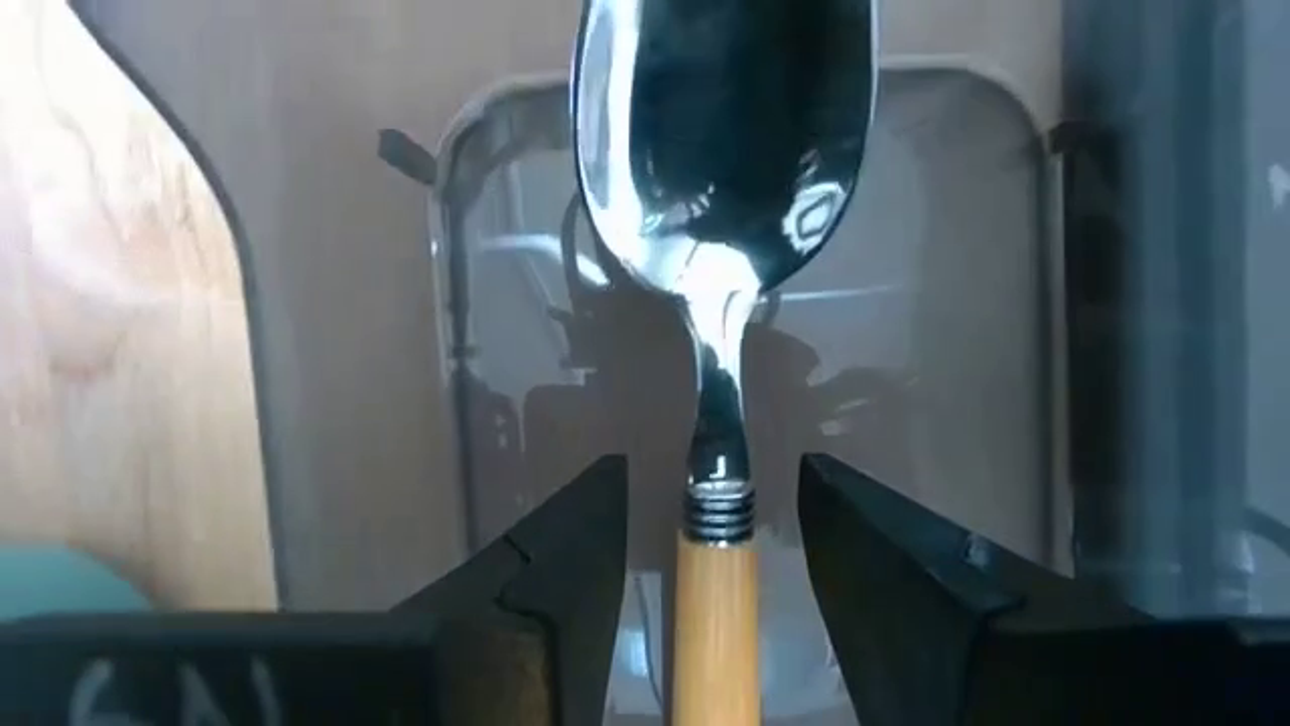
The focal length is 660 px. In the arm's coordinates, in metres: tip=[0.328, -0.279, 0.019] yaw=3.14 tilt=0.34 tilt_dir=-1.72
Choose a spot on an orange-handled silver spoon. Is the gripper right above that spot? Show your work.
Orange-handled silver spoon: at (718, 222)
Spot straight below the gripper: (710, 480)
Error right in the picture ≈ -0.001 m
Error up in the picture ≈ 0.041 m
Picture right, in the arm's axes = (cos(yaw), sin(yaw)) = (cos(3.14), sin(3.14)) = (-1.000, 0.002)
Picture up, in the arm's axes = (-sin(yaw), cos(yaw)) = (-0.002, -1.000)
Move = error right × picture right + error up × picture up = -0.001 × (-1.000, 0.002) + 0.041 × (-0.002, -1.000) = (0.001, -0.041) m
New position = tip + move = (0.328, -0.279) + (0.001, -0.041) = (0.329, -0.320) m
Distance to move = √(0.001² + (-0.041)²) = 0.041 m
Lined up (within 0.02 m)? 0.041 ≥ 0.02, so no
